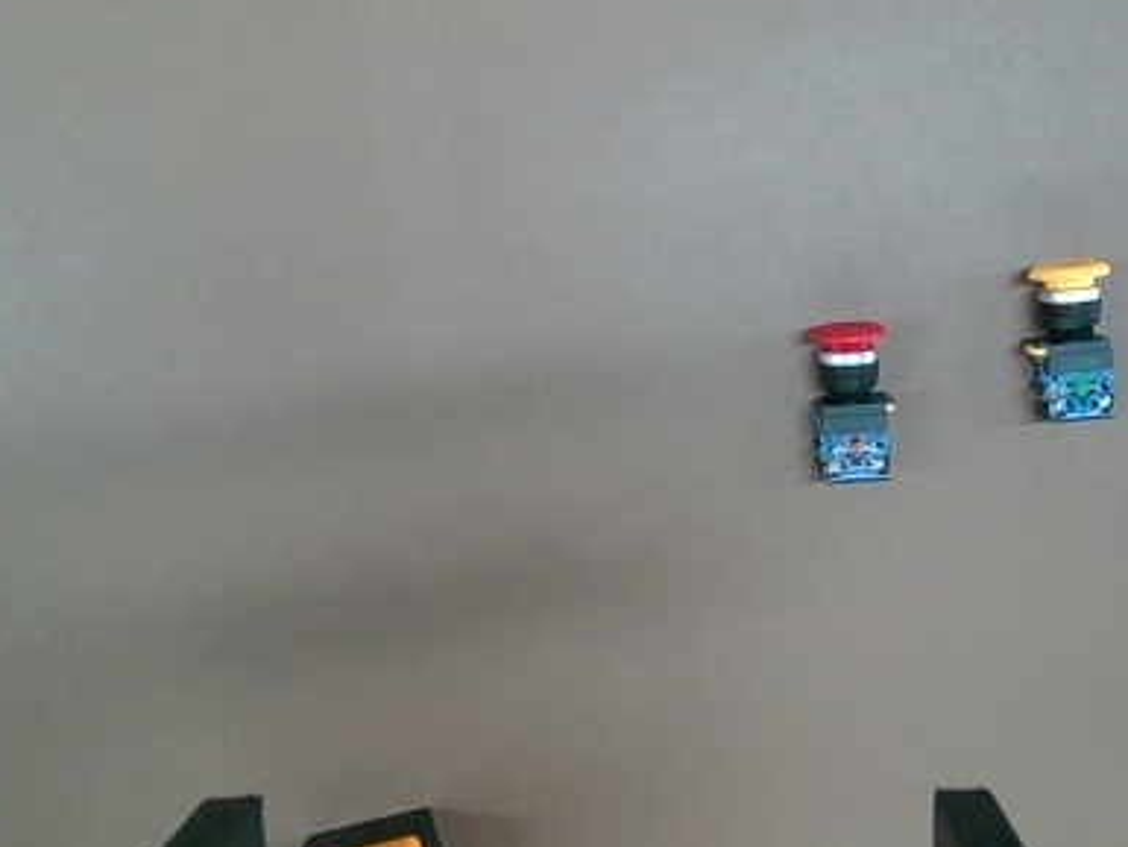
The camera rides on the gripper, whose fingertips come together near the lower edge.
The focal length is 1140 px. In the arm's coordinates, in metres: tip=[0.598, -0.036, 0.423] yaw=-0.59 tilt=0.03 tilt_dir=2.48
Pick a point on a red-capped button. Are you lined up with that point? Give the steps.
Red-capped button: pixel (859, 335)
Where the gripper would land: (668, 422)
Offset right in the image ~ 0.094 m
Offset up in the image ~ 0.045 m
Image right, in the arm's axes = (cos(yaw), sin(yaw)) = (cos(-0.59), sin(-0.59)) = (0.831, -0.556)
Image up, in the arm's axes = (-sin(yaw), cos(yaw)) = (0.556, 0.831)
Move = offset right * image right + offset up * image up = 0.094 * (0.831, -0.556) + 0.045 * (0.556, 0.831) = (0.103, -0.015) m
Target = tip + move = (0.598, -0.036) + (0.103, -0.015) = (0.701, -0.051) m
Distance to move = sqrt(0.103**2 + (-0.015)**2) = 0.104 m
Lined up (within 0.02 m)? 0.104 >= 0.02, so no
